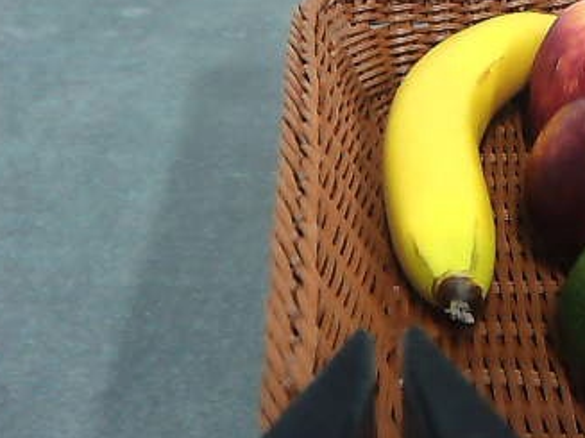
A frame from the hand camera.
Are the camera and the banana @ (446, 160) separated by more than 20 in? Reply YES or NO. NO
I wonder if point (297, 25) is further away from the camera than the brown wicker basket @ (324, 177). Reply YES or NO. YES
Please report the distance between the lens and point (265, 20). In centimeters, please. 52.2 cm
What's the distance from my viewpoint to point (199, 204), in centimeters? 36.3 cm
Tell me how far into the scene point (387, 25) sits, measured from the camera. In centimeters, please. 39.1 cm
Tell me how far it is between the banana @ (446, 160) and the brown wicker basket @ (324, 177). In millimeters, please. 52 mm
